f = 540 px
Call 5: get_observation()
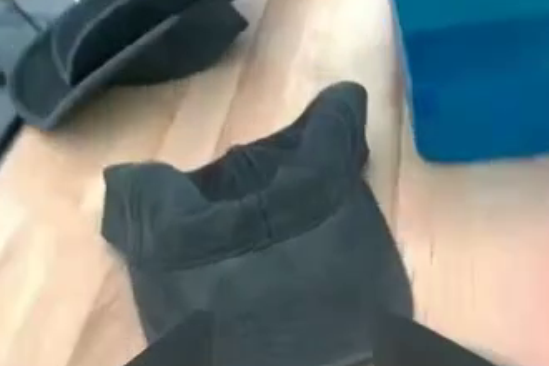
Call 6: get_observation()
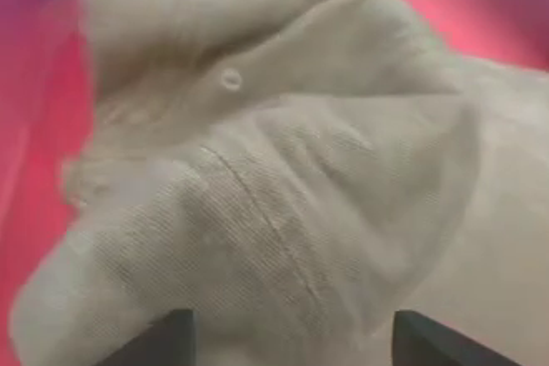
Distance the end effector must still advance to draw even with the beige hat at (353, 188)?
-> 0.8 inches
